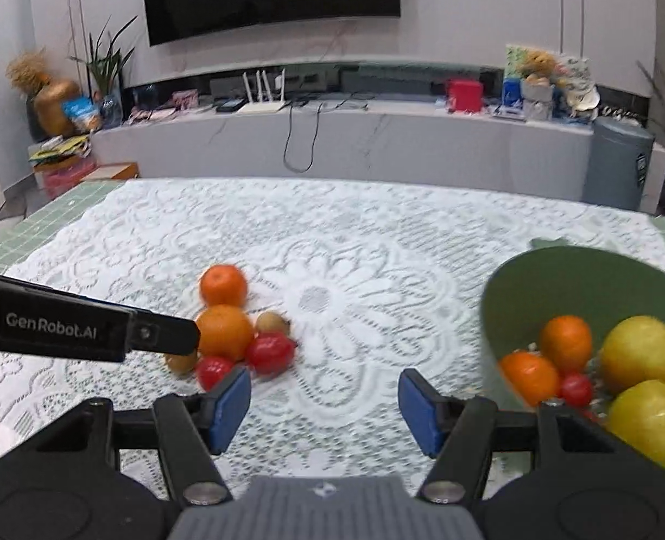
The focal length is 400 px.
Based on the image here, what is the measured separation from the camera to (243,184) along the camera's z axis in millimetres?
630

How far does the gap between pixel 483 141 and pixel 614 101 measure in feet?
2.488

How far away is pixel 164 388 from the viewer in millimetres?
284

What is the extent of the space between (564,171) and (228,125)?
143.3 cm

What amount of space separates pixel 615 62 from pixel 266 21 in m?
1.579

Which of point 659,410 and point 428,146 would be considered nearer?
point 659,410

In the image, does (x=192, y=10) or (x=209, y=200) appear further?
(x=192, y=10)

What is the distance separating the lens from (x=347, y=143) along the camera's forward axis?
1603mm

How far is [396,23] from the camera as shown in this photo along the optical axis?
150.5 cm

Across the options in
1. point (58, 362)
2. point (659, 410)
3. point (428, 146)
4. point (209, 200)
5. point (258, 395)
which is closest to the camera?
point (659, 410)

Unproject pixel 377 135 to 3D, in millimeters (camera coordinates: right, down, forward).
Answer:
(178, -537, 1560)

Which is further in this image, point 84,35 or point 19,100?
point 19,100

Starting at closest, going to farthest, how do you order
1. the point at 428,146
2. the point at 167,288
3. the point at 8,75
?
1. the point at 167,288
2. the point at 428,146
3. the point at 8,75

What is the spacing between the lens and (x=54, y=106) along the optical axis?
5.965 feet

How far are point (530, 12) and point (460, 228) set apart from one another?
152.3 cm

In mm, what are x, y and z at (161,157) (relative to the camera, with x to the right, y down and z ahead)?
(-845, -565, 1844)

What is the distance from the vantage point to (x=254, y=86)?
176.2 centimetres

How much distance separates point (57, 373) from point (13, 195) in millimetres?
2709

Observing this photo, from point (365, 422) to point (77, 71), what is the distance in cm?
260.0

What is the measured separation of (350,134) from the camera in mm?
1580

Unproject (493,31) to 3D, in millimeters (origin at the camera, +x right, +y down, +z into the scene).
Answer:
(689, -1021, 1422)

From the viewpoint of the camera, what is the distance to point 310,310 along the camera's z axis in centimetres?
35.5

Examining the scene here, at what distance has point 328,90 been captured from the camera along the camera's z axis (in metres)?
1.771
